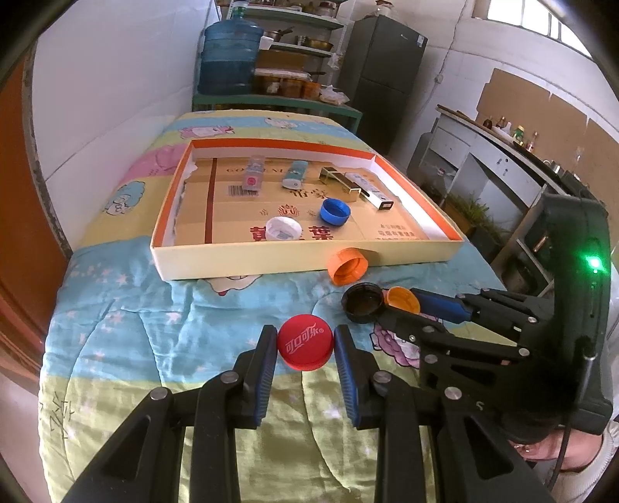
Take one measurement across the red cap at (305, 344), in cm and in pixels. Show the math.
True size ≈ 3.0 cm
Edge pixels: (305, 314), (305, 371)
Size in the image = 371 − 314 = 57 px
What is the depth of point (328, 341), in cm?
11.5
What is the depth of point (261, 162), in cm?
25.6
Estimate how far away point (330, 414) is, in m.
0.118
